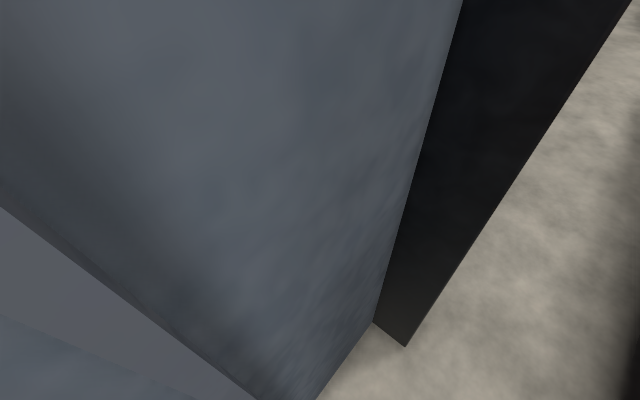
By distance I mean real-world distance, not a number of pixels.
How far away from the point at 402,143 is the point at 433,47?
4.09 inches

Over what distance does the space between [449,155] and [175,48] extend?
14.56 inches

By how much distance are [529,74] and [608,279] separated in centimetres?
115.6

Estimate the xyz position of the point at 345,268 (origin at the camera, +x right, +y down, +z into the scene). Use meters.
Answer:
(0.036, 0.096, 0.434)

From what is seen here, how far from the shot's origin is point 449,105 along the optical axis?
0.365 m

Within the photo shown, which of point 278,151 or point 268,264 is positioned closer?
point 278,151

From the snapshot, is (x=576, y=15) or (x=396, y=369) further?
(x=396, y=369)

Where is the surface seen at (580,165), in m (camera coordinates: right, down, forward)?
(1.175, -0.156, 1.397)

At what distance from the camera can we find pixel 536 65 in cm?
28.5

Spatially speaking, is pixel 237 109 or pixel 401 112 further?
pixel 401 112

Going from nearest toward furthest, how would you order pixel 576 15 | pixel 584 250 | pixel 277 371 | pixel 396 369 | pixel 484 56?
pixel 576 15 → pixel 484 56 → pixel 277 371 → pixel 396 369 → pixel 584 250

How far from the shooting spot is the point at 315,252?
0.317 m

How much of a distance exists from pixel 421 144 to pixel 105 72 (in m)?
0.386

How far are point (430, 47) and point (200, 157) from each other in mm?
245

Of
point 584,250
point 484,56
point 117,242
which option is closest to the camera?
point 117,242

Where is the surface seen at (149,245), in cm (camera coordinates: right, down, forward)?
(-8.1, 2.2, 14.8)

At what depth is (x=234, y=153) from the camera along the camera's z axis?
16.1cm

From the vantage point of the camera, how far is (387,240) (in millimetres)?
559

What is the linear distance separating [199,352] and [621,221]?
1.609 m

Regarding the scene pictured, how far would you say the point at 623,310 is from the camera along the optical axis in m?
0.984

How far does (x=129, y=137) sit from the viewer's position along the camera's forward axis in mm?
116

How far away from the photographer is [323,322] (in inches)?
19.30

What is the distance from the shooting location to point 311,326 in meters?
0.446
